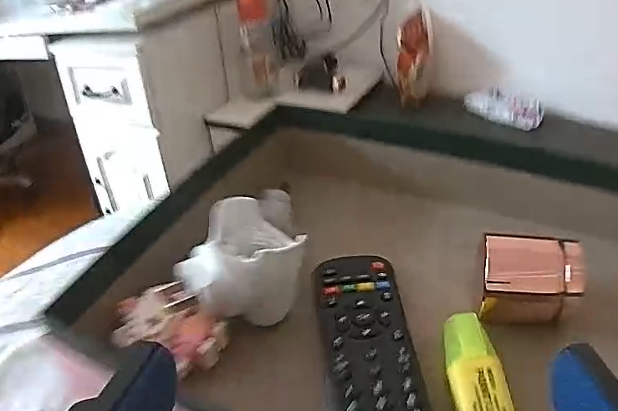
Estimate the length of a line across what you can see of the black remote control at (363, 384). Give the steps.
Real size: about 4.2 cm
Edges: (331, 394), (420, 368)
Size in pixels = sqrt((420 - 331)^2 + (394 - 368)^2) = 93 px
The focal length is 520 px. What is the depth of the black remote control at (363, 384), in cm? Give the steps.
Depth = focal length * real size / size in pixels = 520 * 4.2 / 93 = 23.5 cm
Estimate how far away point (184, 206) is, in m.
0.289
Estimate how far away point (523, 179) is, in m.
0.326
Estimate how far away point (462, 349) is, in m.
0.233
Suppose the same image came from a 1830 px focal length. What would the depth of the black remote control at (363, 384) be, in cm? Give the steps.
Depth = focal length * real size / size in pixels = 1830 * 4.2 / 93 = 82.6 cm
